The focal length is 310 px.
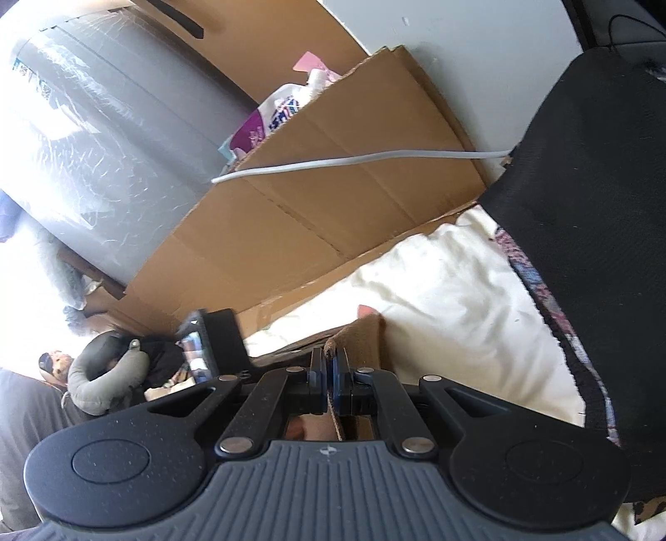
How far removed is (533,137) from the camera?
0.197 metres

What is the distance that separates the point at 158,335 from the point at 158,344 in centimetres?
4.1

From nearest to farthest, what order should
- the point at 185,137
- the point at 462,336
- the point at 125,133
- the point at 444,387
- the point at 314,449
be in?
the point at 314,449, the point at 444,387, the point at 462,336, the point at 125,133, the point at 185,137

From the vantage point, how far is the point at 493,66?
0.733 ft

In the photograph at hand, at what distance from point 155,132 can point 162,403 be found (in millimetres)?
494

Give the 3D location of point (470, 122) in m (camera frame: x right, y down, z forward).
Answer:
(0.144, -0.173, 0.274)

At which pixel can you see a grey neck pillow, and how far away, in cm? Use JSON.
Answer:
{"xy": [108, 374], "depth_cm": 56.5}

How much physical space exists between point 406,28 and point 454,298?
0.269 meters

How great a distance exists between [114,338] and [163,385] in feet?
0.837

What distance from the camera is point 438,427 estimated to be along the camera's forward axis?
0.231 ft

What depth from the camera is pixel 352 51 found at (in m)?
0.394

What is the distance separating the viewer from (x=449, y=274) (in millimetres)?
296

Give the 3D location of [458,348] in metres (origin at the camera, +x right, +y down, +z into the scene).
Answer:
(0.110, 0.056, 0.256)

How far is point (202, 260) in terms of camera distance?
0.491 m

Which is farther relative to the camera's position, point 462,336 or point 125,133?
point 125,133

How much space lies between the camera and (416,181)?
1.087ft

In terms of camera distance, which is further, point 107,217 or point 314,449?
point 107,217

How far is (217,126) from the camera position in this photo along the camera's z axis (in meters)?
0.494
